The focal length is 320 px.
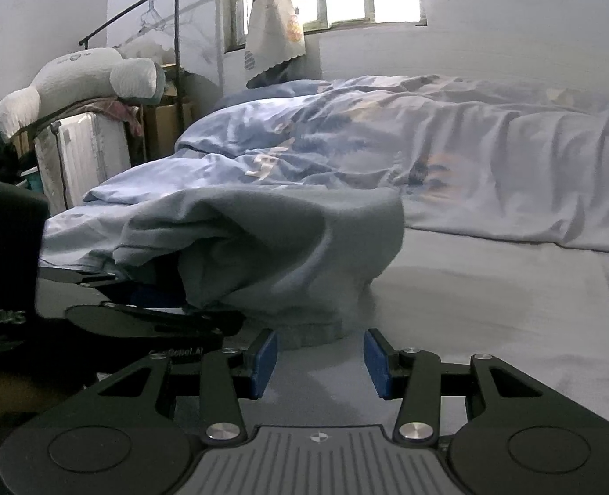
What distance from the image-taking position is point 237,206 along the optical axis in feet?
0.66

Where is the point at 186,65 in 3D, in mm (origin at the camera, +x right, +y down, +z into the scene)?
(-624, -956, 1456)

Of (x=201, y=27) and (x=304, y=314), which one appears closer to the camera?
(x=304, y=314)

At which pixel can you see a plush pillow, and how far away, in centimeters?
[82, 84], 97.3 centimeters

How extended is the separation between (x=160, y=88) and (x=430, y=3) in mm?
1063

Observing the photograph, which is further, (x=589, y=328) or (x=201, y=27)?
(x=201, y=27)

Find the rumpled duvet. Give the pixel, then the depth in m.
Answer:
(406, 158), 0.638 m

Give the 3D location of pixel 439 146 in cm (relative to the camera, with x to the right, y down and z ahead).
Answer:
(28.2, -21.6, 63.0)

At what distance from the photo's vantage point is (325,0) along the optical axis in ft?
3.67

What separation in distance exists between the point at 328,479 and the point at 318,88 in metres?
1.23

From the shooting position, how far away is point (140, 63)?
3.343ft

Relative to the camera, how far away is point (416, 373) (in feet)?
0.26

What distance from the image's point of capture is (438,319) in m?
0.26

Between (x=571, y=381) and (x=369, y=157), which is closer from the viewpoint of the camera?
(x=571, y=381)

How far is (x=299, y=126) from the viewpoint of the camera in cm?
82.7

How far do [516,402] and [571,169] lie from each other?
66.8cm

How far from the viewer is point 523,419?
0.168 ft

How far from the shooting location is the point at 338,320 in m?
0.24

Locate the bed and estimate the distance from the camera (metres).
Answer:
(494, 312), 0.260 metres

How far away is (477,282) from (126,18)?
7.569 ft

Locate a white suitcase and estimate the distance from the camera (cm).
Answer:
(82, 153), 101.3 cm

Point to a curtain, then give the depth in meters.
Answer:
(274, 17), 1.063 meters
